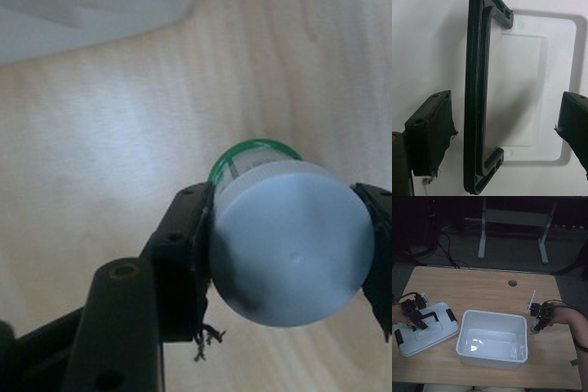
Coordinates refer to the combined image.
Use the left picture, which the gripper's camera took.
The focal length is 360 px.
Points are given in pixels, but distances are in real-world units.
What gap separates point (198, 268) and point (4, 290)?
0.165m

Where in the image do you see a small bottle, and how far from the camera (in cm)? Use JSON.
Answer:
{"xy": [291, 252], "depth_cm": 7.7}

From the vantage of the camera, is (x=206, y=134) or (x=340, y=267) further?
(x=206, y=134)

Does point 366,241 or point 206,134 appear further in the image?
point 206,134

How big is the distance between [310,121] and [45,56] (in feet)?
0.400

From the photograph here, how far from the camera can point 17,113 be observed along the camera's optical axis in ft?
0.574

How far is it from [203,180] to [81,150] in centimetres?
5.9

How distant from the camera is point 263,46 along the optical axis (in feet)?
0.501

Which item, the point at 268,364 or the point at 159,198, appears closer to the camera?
the point at 159,198

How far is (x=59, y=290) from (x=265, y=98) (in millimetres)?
146

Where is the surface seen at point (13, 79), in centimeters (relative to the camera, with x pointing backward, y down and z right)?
(-17.0, -5.2, -8.0)

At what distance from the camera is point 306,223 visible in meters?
0.076

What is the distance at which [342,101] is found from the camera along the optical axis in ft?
0.509

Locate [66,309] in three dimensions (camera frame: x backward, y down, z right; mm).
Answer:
(-204, 62, -69)

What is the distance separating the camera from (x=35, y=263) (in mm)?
198

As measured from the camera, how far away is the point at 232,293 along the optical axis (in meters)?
0.080

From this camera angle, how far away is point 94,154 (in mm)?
177

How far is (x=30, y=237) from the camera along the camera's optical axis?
7.62 inches
